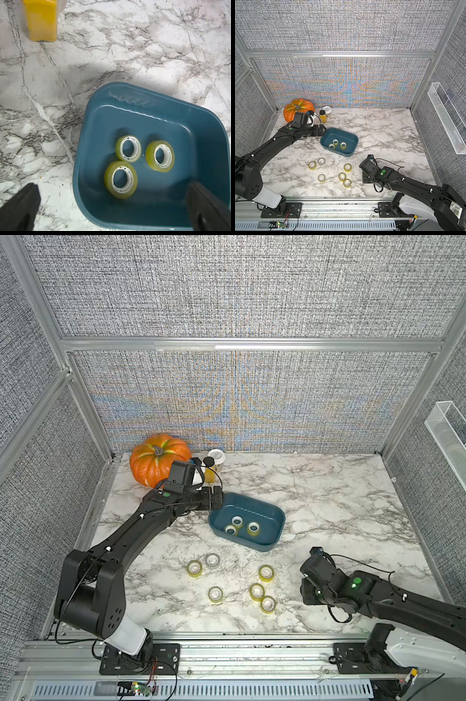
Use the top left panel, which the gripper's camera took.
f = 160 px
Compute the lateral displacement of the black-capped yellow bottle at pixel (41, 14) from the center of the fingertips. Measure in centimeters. Estimate: 8.7 cm left.
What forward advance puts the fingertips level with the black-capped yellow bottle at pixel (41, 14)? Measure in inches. 6.4 in forward.
